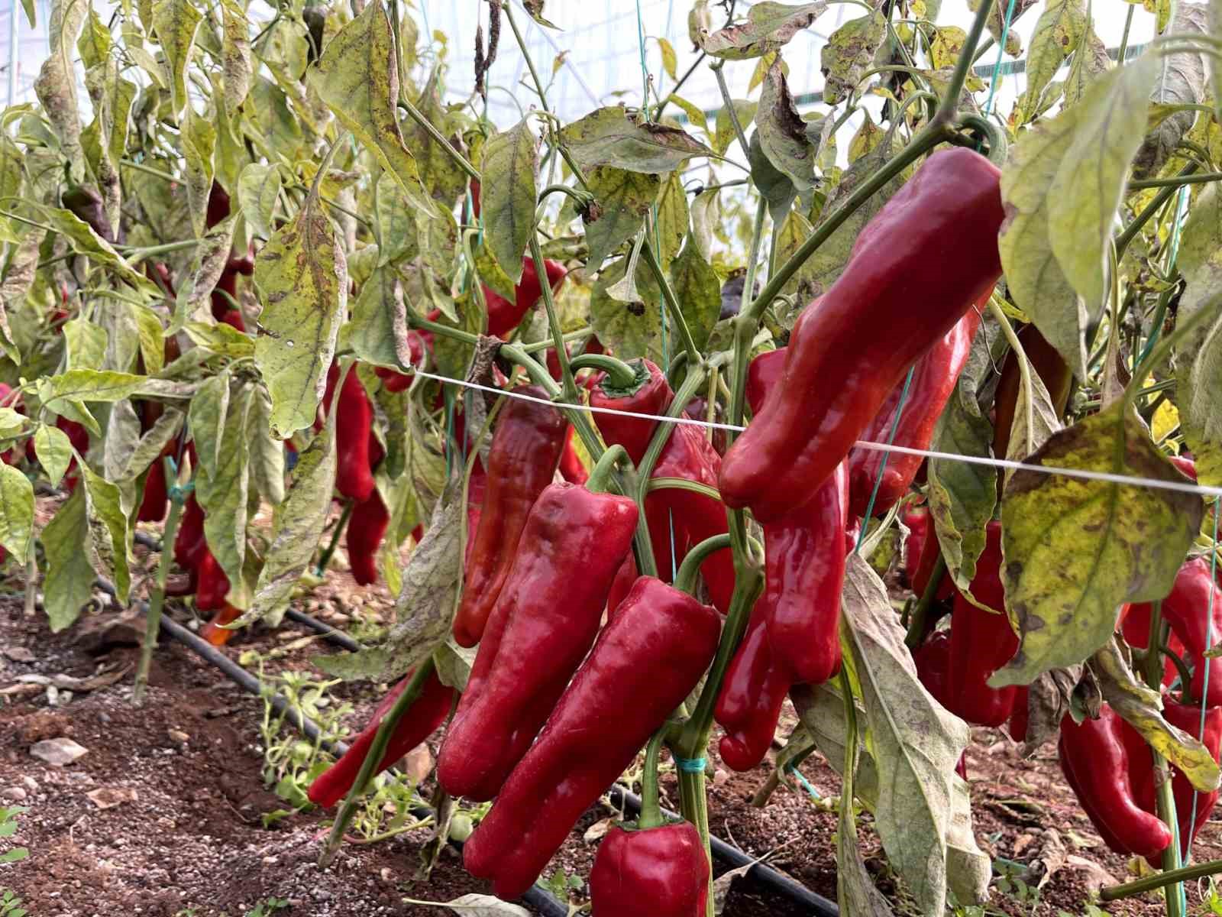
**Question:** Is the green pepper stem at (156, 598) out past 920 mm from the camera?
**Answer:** yep

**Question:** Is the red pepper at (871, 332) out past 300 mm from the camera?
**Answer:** yep

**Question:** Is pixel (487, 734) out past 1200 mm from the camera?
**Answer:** nope

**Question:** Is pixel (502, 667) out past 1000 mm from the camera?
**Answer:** nope

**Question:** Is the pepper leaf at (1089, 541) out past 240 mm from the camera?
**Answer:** yep

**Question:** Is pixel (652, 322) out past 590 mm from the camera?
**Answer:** yep

